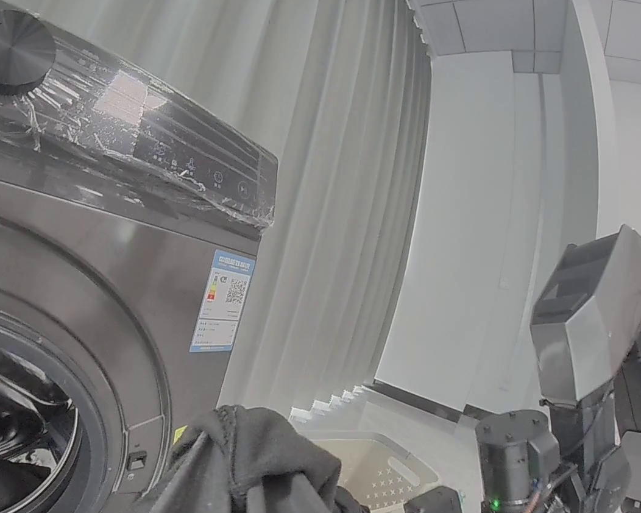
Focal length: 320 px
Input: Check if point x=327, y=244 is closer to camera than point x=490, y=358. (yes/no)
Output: Yes
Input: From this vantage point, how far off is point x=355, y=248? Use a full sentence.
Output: Seen from the camera, point x=355, y=248 lies at a depth of 5.3 feet.
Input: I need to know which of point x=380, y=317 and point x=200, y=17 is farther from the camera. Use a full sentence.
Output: From the camera's viewpoint, the farther of point x=380, y=317 and point x=200, y=17 is point x=380, y=317.
